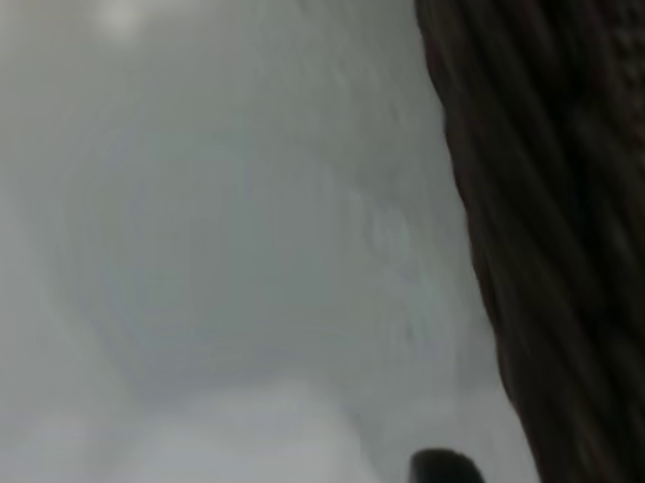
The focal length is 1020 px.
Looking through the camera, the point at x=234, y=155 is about 20.3 cm away.
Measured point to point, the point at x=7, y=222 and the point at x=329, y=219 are 6.4 cm apart.
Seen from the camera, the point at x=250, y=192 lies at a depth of 20.6 cm.
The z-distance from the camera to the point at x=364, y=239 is 21.5 cm.
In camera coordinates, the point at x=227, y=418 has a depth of 21.8 cm.
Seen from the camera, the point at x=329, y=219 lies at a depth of 21.2 cm.
